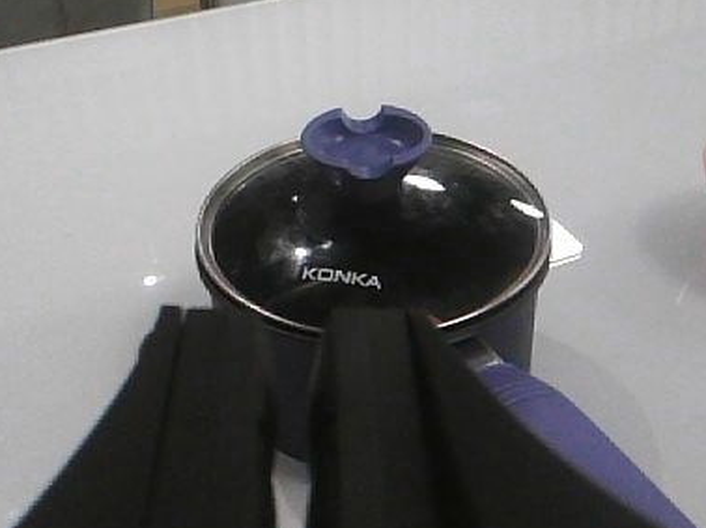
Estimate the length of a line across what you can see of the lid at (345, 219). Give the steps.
Actual size ~ 17.1 cm
Edges: (199, 226), (546, 211)
Size in the image = sqrt((546 - 199)**2 + (226 - 211)**2) = 347 px
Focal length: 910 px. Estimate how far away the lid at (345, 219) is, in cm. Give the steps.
Depth = focal length * actual size / size in the image = 910 * 17.1 / 347 = 44.8 cm
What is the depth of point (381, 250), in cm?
41.3
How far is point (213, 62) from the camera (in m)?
0.87
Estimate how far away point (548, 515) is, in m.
0.07
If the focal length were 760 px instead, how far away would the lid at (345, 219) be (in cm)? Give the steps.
Depth = focal length * actual size / size in the image = 760 * 17.1 / 347 = 37.5 cm
